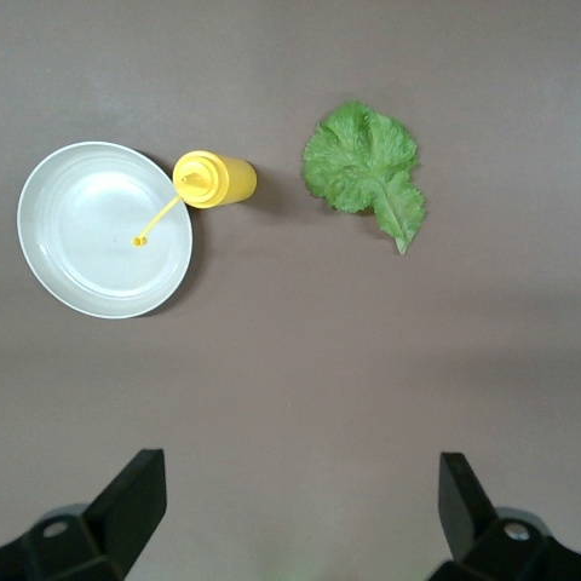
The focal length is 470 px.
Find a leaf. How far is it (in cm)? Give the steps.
Pixel: (360, 156)
Opposite edges: (315, 132), (422, 203)
Size in the image = sqrt((422 - 315)^2 + (203 - 132)^2) = 128 px
Real size: about 14.1 cm
Depth = focal length * real size / size in the image = 470 * 14.1 / 128 = 51.8 cm
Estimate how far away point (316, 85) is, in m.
0.51
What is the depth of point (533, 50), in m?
0.49
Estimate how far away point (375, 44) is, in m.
0.49
